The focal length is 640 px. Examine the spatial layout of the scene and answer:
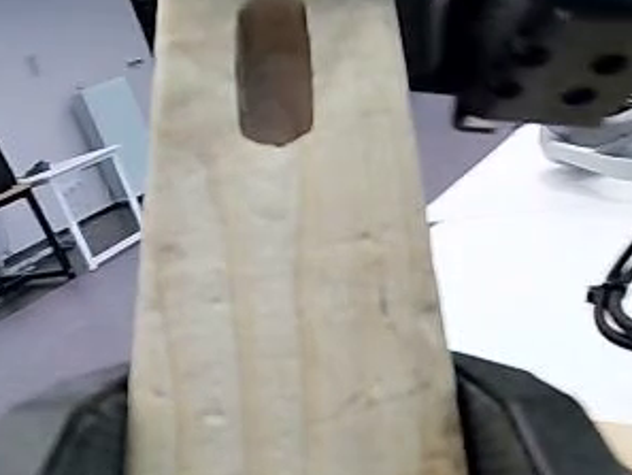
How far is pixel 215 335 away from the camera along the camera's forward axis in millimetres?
82

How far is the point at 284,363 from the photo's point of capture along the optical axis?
8.0 centimetres

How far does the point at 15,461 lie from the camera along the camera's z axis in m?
0.061

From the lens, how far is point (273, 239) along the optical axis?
8.9 centimetres

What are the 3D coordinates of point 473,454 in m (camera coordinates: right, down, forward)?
(0.019, 0.026, 0.076)

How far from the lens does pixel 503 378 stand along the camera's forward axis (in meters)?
0.079

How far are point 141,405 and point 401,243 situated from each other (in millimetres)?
41

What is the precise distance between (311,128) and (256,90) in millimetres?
16

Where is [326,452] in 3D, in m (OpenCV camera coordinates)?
(0.001, 0.026, 0.075)

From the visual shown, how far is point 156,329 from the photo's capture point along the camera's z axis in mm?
83

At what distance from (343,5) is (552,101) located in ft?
0.291

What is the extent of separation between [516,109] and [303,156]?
10.3cm

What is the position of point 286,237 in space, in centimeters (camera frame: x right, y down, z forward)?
(-0.4, 0.0, 9.0)

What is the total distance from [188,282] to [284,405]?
0.022m

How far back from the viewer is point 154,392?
7.8cm

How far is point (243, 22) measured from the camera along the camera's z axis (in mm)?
111

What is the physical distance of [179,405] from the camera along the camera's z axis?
0.077m
